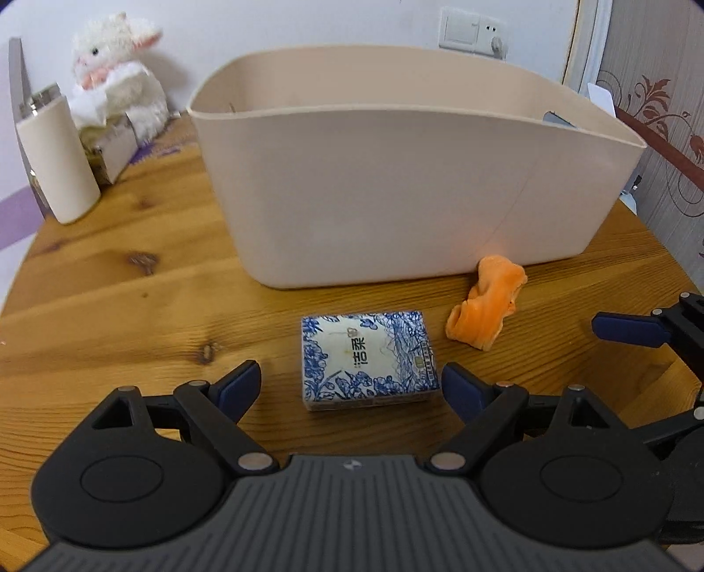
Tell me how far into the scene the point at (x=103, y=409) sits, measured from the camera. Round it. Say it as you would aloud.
Seven centimetres.
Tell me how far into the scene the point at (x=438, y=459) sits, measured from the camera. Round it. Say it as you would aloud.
Six centimetres.
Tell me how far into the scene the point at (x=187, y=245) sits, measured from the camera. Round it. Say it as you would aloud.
Twenty-four centimetres.
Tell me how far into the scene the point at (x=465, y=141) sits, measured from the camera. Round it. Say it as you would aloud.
Twelve centimetres.
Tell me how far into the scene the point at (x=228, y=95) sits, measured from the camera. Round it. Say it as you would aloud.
Twenty centimetres.
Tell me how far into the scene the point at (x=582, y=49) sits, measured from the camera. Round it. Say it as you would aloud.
Fifty-two centimetres.
